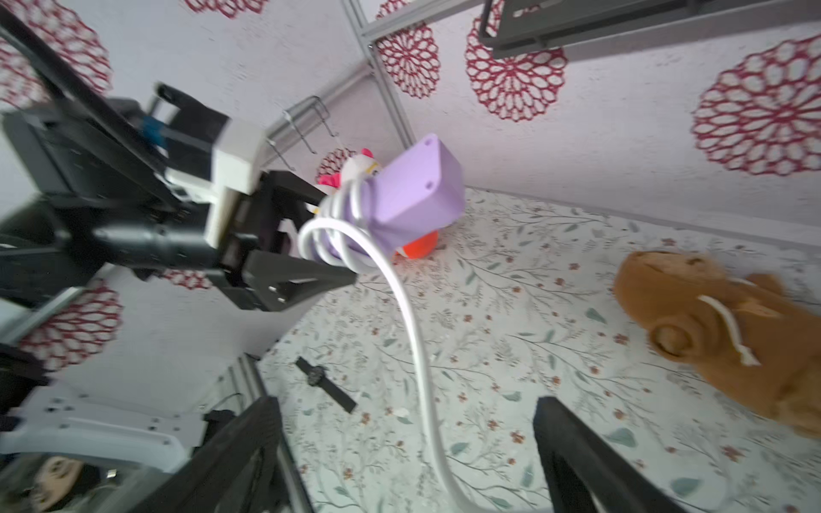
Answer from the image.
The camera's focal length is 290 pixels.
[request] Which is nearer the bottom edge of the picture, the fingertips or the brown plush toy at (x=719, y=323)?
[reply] The fingertips are nearer the bottom of the picture than the brown plush toy at (x=719, y=323).
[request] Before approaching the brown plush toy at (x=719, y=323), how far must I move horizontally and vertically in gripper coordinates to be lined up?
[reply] Shift 33 cm to the right and 11 cm down.
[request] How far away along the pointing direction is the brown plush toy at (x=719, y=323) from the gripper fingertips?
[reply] About 18 cm.
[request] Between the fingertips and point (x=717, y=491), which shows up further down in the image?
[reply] In the image, point (x=717, y=491) appears further down.
